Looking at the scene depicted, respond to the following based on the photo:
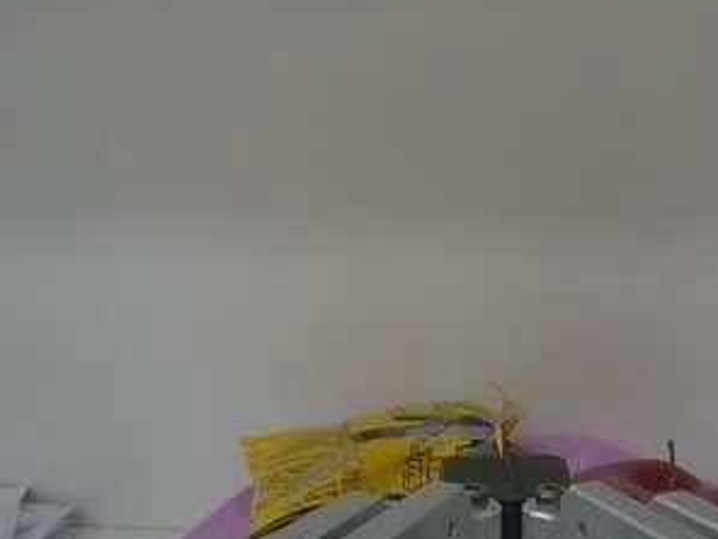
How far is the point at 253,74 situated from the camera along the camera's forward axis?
14.25 inches

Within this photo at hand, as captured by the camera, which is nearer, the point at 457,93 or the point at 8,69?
the point at 457,93

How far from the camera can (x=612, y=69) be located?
0.33 m

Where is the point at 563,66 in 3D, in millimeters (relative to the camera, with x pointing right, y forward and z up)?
(74, 337, 73)

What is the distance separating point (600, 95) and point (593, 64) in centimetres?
1.2

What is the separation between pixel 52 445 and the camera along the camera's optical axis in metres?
0.44

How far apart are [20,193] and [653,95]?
0.25m

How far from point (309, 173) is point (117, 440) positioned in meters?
0.15

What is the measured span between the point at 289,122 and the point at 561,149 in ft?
0.34

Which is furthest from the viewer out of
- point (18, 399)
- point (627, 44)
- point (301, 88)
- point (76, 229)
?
point (18, 399)

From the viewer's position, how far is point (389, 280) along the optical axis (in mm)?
378

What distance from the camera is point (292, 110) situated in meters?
0.36

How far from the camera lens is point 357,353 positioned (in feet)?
1.28

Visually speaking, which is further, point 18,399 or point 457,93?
point 18,399

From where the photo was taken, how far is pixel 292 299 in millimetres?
389

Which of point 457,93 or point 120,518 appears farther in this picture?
point 120,518

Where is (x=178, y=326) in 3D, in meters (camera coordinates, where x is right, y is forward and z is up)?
(-0.074, 0.404, -0.023)

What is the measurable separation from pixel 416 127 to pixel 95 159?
129 millimetres

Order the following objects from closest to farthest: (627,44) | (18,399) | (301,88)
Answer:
(627,44) < (301,88) < (18,399)

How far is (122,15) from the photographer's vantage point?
36.5 centimetres

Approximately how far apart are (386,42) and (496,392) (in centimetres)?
14.5

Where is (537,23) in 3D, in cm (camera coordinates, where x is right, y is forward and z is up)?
(6.4, 33.4, 8.8)

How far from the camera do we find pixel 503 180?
14.00 inches
